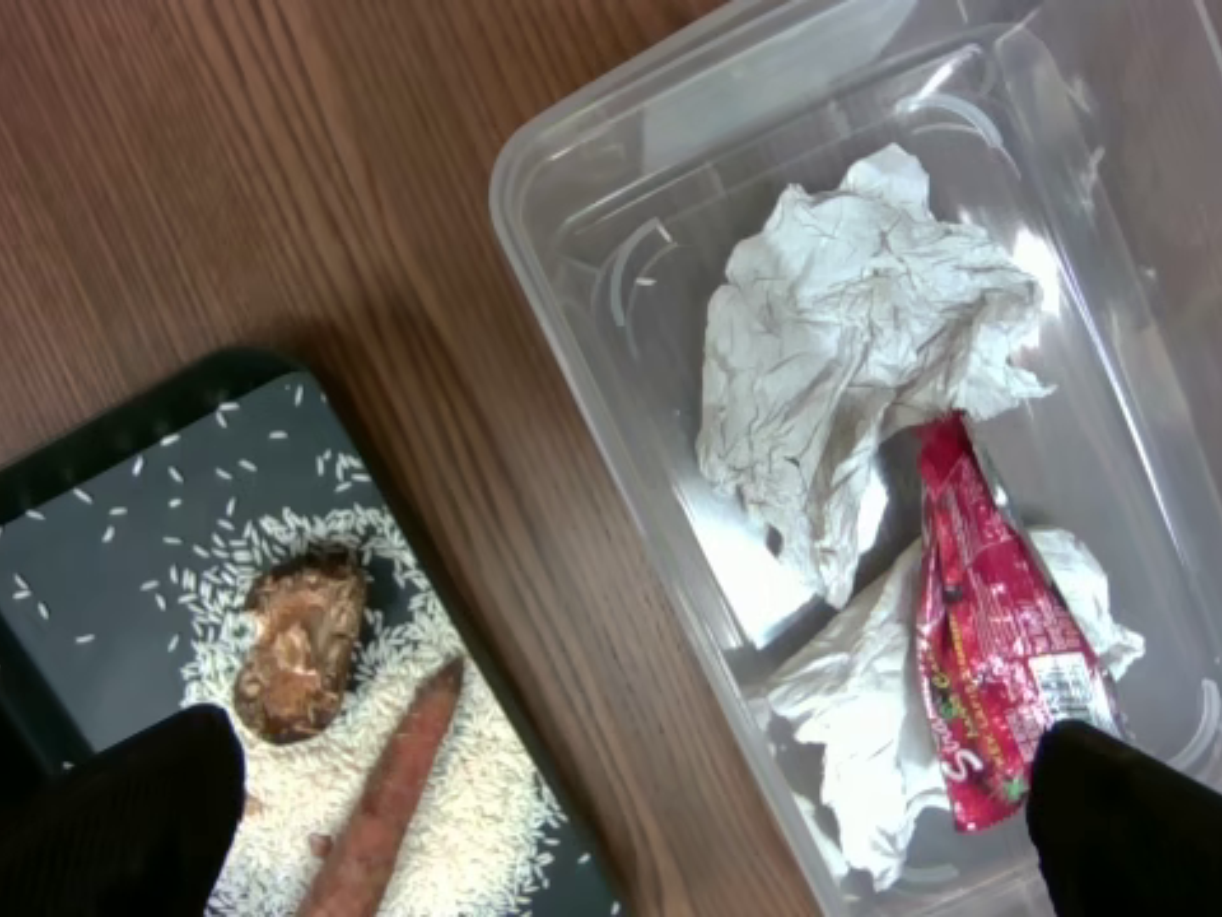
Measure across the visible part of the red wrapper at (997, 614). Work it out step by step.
Physical size ≈ 4.7 cm
Edge pixels: (918, 635), (1059, 599)
Apparent size = sqrt((1059 - 918)^2 + (635 - 599)^2) = 146 px
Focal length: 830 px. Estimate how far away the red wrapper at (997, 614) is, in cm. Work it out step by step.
Depth = focal length * physical size / apparent size = 830 * 4.7 / 146 = 26.7 cm
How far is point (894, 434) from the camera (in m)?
0.279
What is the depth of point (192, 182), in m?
0.285
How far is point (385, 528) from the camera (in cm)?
29.9
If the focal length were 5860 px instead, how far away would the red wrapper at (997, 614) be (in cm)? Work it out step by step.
Depth = focal length * physical size / apparent size = 5860 * 4.7 / 146 = 188.6 cm
